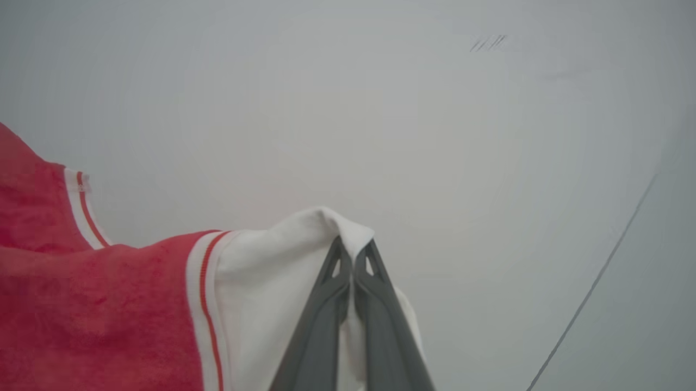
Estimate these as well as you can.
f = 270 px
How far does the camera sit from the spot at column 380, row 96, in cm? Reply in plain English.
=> The camera is 27.7 centimetres from the spot at column 380, row 96.
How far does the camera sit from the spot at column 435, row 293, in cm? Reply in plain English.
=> The camera is 24.9 centimetres from the spot at column 435, row 293.
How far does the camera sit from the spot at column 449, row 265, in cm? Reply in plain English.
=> The camera is 25.1 centimetres from the spot at column 449, row 265.
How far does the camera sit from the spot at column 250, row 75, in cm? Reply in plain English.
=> The camera is 28.9 centimetres from the spot at column 250, row 75.
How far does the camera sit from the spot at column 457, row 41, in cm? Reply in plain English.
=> The camera is 27.8 centimetres from the spot at column 457, row 41.
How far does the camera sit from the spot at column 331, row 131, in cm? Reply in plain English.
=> The camera is 27.7 centimetres from the spot at column 331, row 131.
